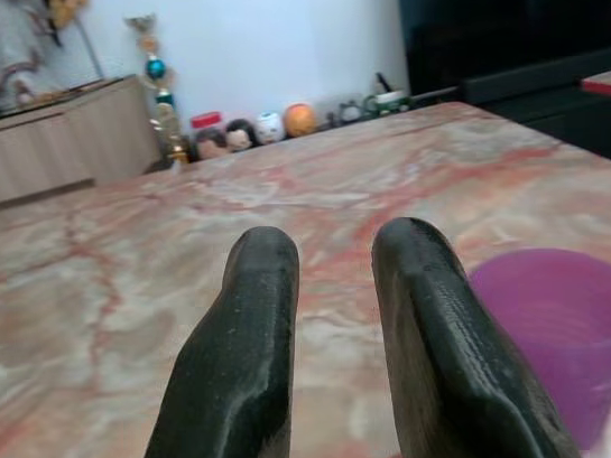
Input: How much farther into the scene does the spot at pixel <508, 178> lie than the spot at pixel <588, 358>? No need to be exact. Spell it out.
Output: thirty-four centimetres
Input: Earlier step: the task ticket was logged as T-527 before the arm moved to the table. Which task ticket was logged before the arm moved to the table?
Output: T-527
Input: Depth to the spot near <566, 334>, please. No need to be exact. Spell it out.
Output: twenty-three centimetres
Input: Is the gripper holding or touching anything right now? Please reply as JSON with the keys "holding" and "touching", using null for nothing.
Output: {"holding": null, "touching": null}
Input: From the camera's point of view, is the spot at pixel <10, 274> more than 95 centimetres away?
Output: no
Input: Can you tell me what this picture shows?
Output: Two dark gripper fingers reach over a marble-patterned table with a purple container on the right, and small figures and a trophy-like ornament stand in the background.
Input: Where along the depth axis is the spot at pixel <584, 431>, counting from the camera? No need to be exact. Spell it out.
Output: twenty-one centimetres
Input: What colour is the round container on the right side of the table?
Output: Purple
